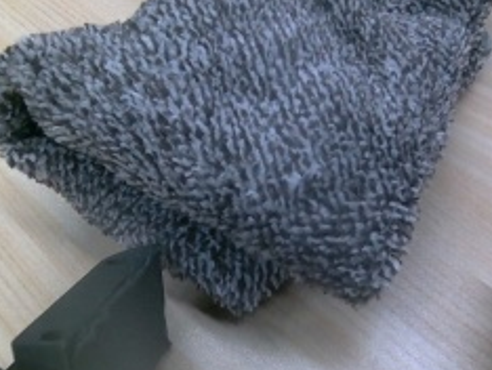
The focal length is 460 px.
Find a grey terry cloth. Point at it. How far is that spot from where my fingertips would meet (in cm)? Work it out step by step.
Where the fingertips would meet: pixel (334, 270), depth ≈ 11.2 cm
Grey terry cloth: pixel (228, 120), depth ≈ 8.2 cm
Ahead = object depth − fingertip depth = 8.2 − 11.2 = -3.0 cm
Right of the fingertips ≈ -2.1 cm
Down from the fingertips ≈ -2.9 cm
Straight-line distance = √(ahead² + right² + down²) = √((-3.0)² + (-2.1)² + (-2.9)²) = 4.7 cm
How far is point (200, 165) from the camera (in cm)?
7.9
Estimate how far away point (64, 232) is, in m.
0.117
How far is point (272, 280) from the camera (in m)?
0.092
